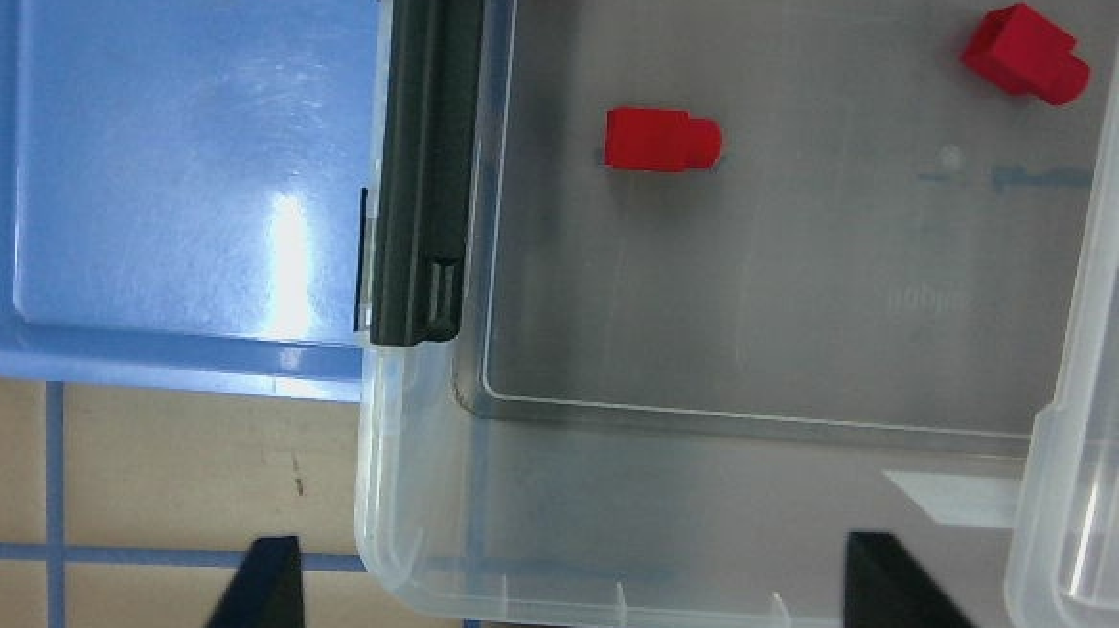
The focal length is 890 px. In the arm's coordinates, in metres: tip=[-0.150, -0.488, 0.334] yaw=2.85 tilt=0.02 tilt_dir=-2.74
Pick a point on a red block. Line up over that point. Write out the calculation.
Red block: pixel (1018, 48)
Where the gripper would land: (525, 271)
Offset right in the image ~ 0.259 m
Offset up in the image ~ 0.117 m
Image right, in the arm's axes = (cos(yaw), sin(yaw)) = (cos(2.85), sin(2.85)) = (-0.958, 0.287)
Image up, in the arm's axes = (-sin(yaw), cos(yaw)) = (-0.287, -0.958)
Move = offset right * image right + offset up * image up = 0.259 * (-0.958, 0.287) + 0.117 * (-0.287, -0.958) = (-0.282, -0.038) m
Target = tip + move = (-0.150, -0.488) + (-0.282, -0.038) = (-0.432, -0.526) m
Length of the move = sqrt((-0.282)**2 + (-0.038)**2) = 0.285 m
Lined up before the move (within 0.02 m)? 0.285 >= 0.02, so no
